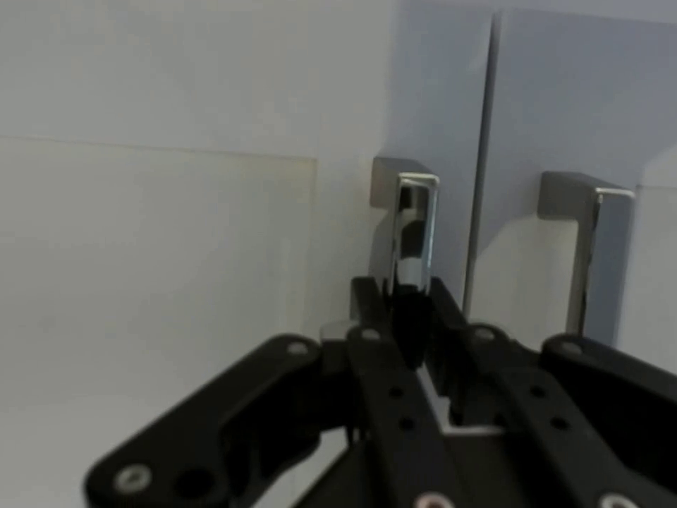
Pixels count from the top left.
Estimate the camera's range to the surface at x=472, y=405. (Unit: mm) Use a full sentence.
From the lens, the surface at x=472, y=405 is about 116 mm away.
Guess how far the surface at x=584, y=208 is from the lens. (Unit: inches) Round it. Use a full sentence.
The distance between the lens and the surface at x=584, y=208 is 7 in.
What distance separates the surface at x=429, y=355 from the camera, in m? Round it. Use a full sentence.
The surface at x=429, y=355 appears at a camera distance of 0.15 m.
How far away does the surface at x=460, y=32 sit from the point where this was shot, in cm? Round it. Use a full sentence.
Along the camera's viewing axis, the surface at x=460, y=32 is 18 cm out.
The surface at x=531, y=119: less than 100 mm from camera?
no
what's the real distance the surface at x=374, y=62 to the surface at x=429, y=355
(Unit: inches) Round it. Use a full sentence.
In the real scene, the surface at x=374, y=62 and the surface at x=429, y=355 are separated by 4 in, point to point.
